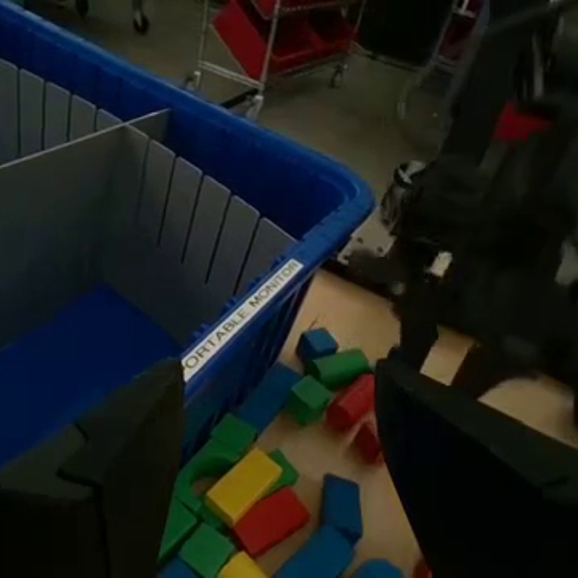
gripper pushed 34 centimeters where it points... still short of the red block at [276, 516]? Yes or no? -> no
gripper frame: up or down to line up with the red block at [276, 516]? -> For pointing at the red block at [276, 516], the required vertical shift in the end effector's frame is down.
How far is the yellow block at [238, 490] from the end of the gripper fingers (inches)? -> Distance is 12.3 inches.
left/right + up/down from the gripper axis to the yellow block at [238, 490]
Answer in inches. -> It's 0.4 inches left and 8.6 inches down in the gripper's frame.
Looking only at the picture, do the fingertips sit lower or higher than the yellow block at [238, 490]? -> The fingertips are higher in the picture.
